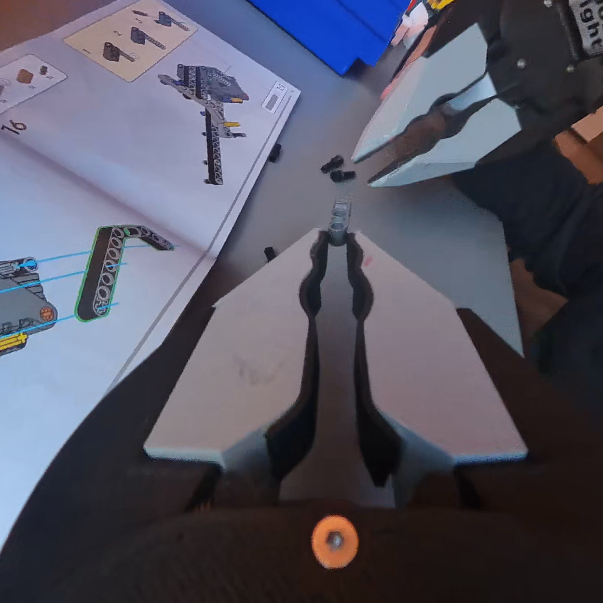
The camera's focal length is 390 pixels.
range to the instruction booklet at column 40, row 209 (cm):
13.4
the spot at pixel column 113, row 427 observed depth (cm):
7.3
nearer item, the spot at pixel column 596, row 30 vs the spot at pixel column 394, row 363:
spot at pixel column 394, row 363
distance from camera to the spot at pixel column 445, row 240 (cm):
31.1
